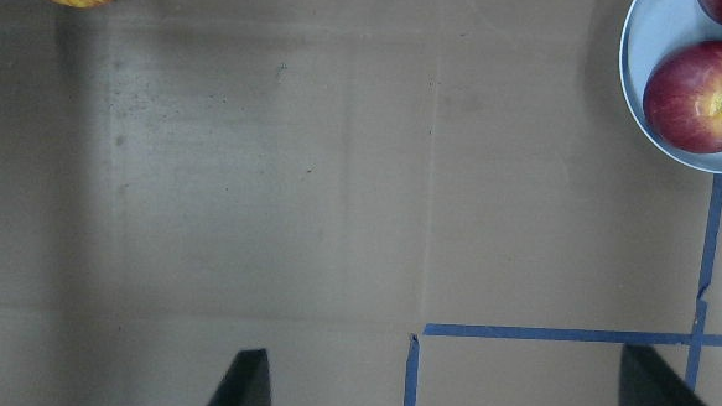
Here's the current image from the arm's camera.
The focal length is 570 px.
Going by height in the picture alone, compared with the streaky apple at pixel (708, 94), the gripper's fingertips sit lower.
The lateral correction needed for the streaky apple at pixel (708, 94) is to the right.
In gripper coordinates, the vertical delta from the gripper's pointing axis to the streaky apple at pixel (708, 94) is 8 cm up.
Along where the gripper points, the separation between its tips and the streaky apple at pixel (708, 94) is 23 cm.
